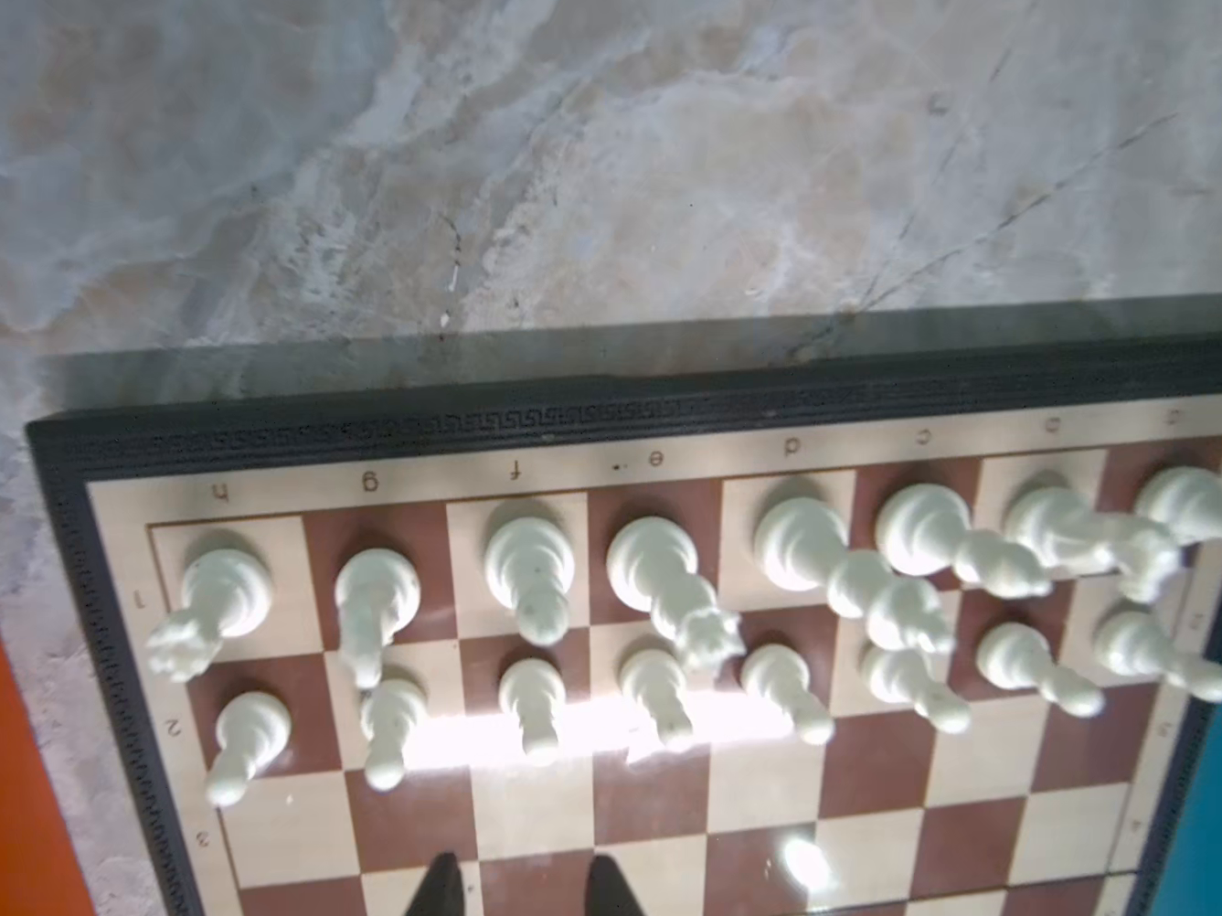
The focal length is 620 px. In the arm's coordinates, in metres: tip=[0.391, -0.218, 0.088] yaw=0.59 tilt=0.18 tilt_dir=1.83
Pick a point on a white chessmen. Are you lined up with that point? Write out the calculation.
White chessmen: at (226, 585)
Spot straight below the gripper: (501, 688)
Offset right in the image: about -0.056 m
Offset up in the image: about 0.029 m
Image right, in the arm's axes = (cos(yaw), sin(yaw)) = (cos(0.59), sin(0.59)) = (0.831, 0.556)
Image up, in the arm's axes = (-sin(yaw), cos(yaw)) = (-0.556, 0.831)
Move = offset right * image right + offset up * image up = -0.056 * (0.831, 0.556) + 0.029 * (-0.556, 0.831) = (-0.063, -0.007) m
New position = tip + move = (0.391, -0.218) + (-0.063, -0.007) = (0.328, -0.225) m
Distance to move = sqrt((-0.063)^2 + (-0.007)^2) = 0.063 m
Lined up (within 0.02 m)? 0.063 >= 0.02, so no
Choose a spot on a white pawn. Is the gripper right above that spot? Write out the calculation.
White pawn: at (1012, 657)
Spot straight below the gripper: (501, 688)
Offset right in the image: about 0.125 m
Offset up in the image: about 0.005 m
Image right, in the arm's axes = (cos(yaw), sin(yaw)) = (cos(0.59), sin(0.59)) = (0.831, 0.556)
Image up, in the arm's axes = (-sin(yaw), cos(yaw)) = (-0.556, 0.831)
Move = offset right * image right + offset up * image up = 0.125 * (0.831, 0.556) + 0.005 * (-0.556, 0.831) = (0.101, 0.074) m
New position = tip + move = (0.391, -0.218) + (0.101, 0.074) = (0.492, -0.144) m
Distance to move = sqrt(0.101^2 + 0.074^2) = 0.125 m
Lined up (within 0.02 m)? 0.125 >= 0.02, so no
